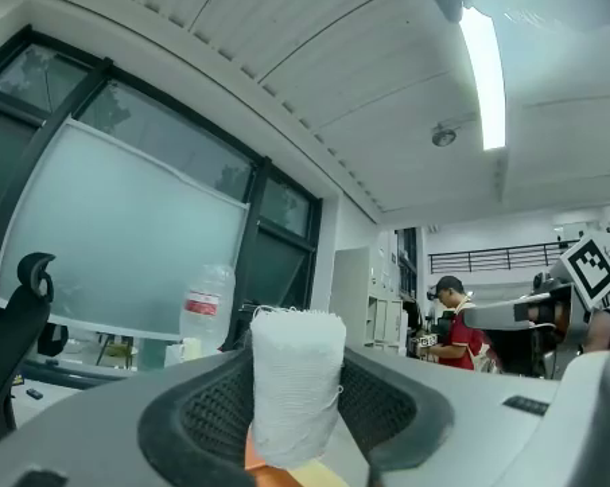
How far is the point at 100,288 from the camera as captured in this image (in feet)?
2.847

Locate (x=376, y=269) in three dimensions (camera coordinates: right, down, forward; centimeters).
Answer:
(72.2, 26.1, 200.1)

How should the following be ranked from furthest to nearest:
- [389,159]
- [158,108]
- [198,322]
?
[389,159]
[158,108]
[198,322]

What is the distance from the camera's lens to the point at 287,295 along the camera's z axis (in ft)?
7.356

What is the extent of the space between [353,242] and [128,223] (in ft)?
7.661

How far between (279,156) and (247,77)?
0.777 meters

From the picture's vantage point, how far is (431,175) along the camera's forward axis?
7.425ft

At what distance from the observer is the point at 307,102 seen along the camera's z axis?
162.8 centimetres

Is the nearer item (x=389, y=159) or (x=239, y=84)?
(x=239, y=84)

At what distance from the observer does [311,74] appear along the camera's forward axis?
136.4cm

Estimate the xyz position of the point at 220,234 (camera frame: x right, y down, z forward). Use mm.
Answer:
(-690, -76, 1576)

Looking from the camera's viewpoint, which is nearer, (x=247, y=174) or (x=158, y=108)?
(x=158, y=108)

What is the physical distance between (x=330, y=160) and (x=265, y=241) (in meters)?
1.183

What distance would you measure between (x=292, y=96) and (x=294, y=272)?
5.763 ft

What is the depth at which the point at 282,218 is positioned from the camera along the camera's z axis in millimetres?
2179

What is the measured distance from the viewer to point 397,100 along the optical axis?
57.74 inches

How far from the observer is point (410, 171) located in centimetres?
228.9

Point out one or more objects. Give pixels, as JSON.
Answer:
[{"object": "roll", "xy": [296, 384]}]
